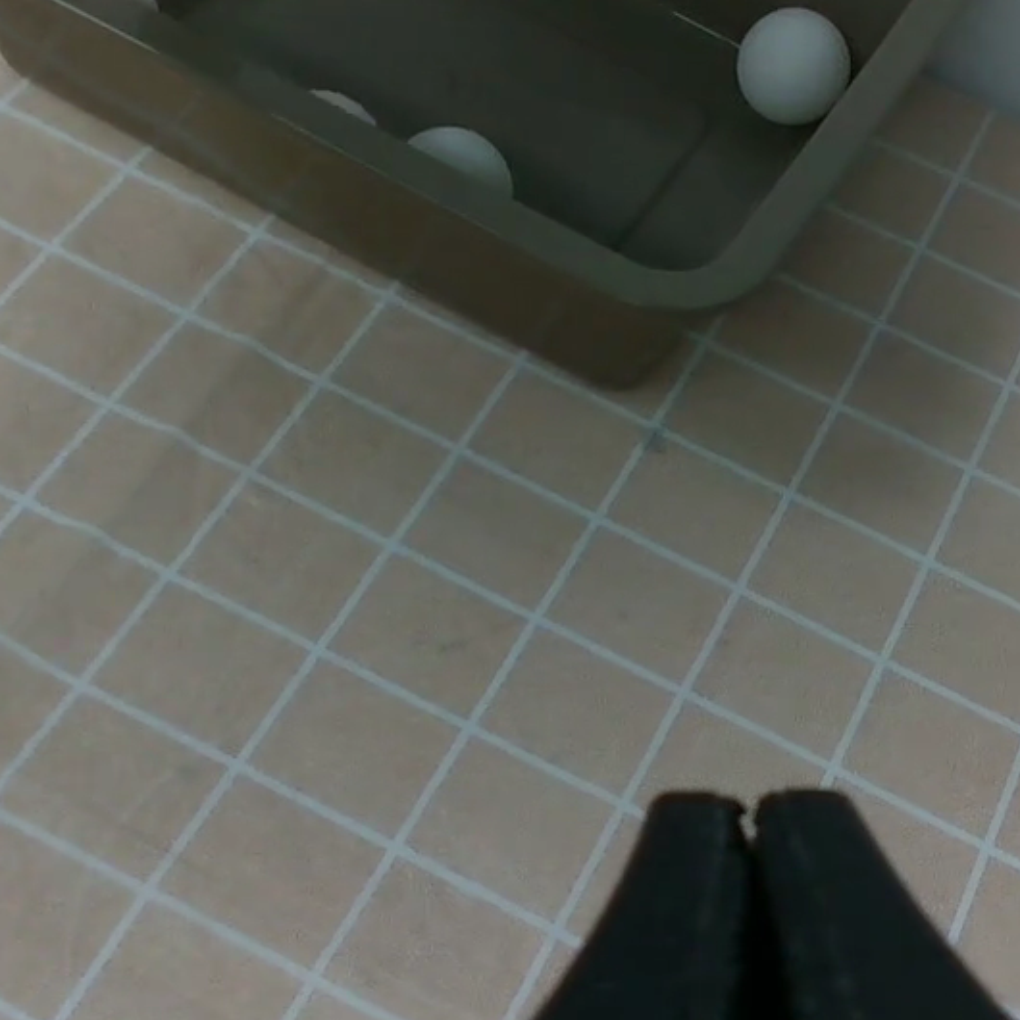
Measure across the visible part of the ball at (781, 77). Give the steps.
True size ≈ 3.9 cm
Edges: (752, 107), (833, 25)
Apparent size = √((833 - 752)² + (107 - 25)²) = 115 px
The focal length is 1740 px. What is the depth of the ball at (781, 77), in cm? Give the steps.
Distance from the camera = focal length · true size / apparent size = 1740 · 3.9 / 115 = 59.0 cm
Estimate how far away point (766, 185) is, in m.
0.61
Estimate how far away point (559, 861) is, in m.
0.46
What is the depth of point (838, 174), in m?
0.49
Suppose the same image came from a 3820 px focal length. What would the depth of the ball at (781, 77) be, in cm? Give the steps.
Distance from the camera = focal length · true size / apparent size = 3820 · 3.9 / 115 = 129.5 cm
